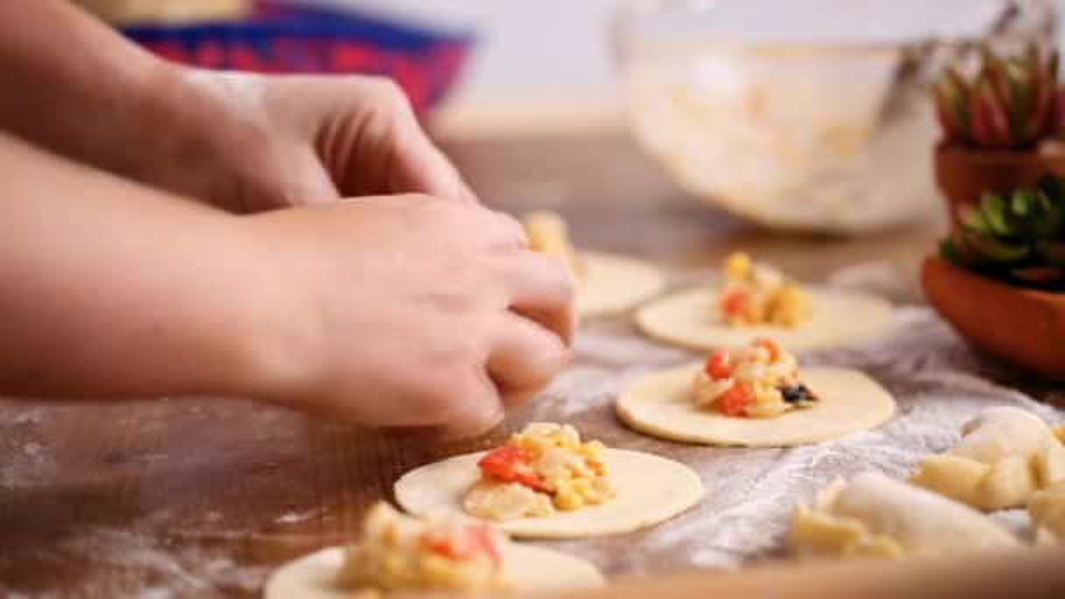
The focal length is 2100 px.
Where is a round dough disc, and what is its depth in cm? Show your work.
Location: (617, 515)
Opposite edges: (396, 494), (701, 494)
Apparent size = 701 - 396 = 305 px
True size: about 9.9 cm
Distance from the camera = focal length * true size / apparent size = 2100 * 9.9 / 305 = 68.2 cm
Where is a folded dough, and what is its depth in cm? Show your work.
Location: (888, 522)
Opposite edges: (794, 519), (1018, 542)
Apparent size = sqrt((1018 - 794)^2 + (542 - 519)^2) = 225 px
True size: about 6.7 cm
Distance from the camera = focal length * true size / apparent size = 2100 * 6.7 / 225 = 62.5 cm
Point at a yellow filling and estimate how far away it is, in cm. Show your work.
Location: (423, 554)
Opposite edges: (347, 552), (500, 557)
Apparent size = sqrt((500 - 347)^2 + (557 - 552)^2) = 153 px
True size: about 4.3 cm
Distance from the camera = focal length * true size / apparent size = 2100 * 4.3 / 153 = 59.0 cm
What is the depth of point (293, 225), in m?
0.625
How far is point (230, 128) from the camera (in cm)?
76.7
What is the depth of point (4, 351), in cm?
58.1
